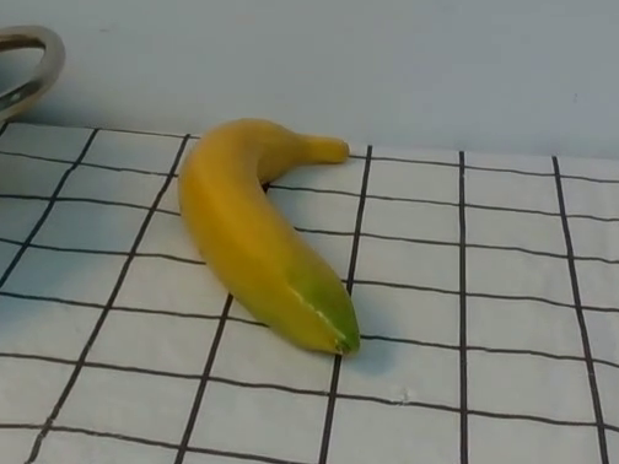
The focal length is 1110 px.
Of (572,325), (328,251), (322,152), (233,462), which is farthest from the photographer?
(322,152)

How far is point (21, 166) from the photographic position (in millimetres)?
549

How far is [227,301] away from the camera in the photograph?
45.4 cm

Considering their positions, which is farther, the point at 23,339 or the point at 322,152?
the point at 322,152

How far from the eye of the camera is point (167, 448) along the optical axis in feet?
1.219

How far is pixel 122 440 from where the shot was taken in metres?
0.374

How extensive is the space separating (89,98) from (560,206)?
0.249 meters

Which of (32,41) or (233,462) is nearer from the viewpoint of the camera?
(233,462)

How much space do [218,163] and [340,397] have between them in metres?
0.136

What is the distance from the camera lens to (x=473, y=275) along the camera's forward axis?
0.483 meters

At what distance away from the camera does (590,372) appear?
16.73 inches

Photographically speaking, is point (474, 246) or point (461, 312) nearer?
point (461, 312)

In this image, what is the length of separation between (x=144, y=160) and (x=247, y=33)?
82 millimetres

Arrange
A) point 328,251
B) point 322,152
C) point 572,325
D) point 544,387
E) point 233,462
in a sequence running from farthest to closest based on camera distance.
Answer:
point 322,152 → point 328,251 → point 572,325 → point 544,387 → point 233,462

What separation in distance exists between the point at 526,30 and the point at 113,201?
21.6 centimetres

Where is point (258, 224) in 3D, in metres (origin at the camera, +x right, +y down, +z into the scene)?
(-0.021, -0.003, 0.448)

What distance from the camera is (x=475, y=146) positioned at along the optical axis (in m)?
0.589

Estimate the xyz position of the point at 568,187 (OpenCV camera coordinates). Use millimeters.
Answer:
(128, -22, 562)

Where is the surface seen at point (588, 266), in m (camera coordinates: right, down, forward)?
(0.122, 0.016, 0.495)

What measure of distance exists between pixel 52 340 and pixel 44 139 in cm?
18.2

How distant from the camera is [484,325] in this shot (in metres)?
0.450

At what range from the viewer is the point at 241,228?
1.460ft

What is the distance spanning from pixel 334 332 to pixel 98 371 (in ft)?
0.291
